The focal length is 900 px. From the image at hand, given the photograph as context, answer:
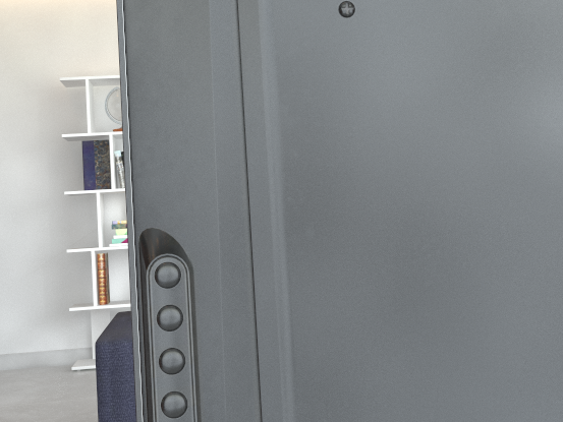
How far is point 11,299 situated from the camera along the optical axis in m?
5.87

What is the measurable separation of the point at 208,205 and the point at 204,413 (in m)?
0.10

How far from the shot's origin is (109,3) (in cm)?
595

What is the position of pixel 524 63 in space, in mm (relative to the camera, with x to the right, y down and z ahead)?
(125, -76, 454)

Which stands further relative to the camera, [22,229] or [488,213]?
[22,229]

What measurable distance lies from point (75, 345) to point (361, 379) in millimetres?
5684

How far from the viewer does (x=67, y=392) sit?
4.93m

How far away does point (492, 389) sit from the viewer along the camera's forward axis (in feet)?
1.48

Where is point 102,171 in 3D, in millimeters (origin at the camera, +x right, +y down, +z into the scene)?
(-1133, -254, 5707)

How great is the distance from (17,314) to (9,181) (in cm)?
86

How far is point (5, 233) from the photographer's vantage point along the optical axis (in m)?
5.87

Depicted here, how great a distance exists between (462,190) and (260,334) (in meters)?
0.12

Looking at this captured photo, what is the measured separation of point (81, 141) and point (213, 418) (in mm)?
5425

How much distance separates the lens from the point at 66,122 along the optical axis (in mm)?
5915

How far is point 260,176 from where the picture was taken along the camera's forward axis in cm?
44

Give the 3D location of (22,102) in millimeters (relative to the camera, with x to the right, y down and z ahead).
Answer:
(-1694, -715, 5887)

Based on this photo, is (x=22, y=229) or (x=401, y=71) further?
(x=22, y=229)

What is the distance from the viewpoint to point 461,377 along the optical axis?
1.47 feet

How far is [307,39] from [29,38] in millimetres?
5801

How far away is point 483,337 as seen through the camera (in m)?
0.45

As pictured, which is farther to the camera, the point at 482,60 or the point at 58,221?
the point at 58,221
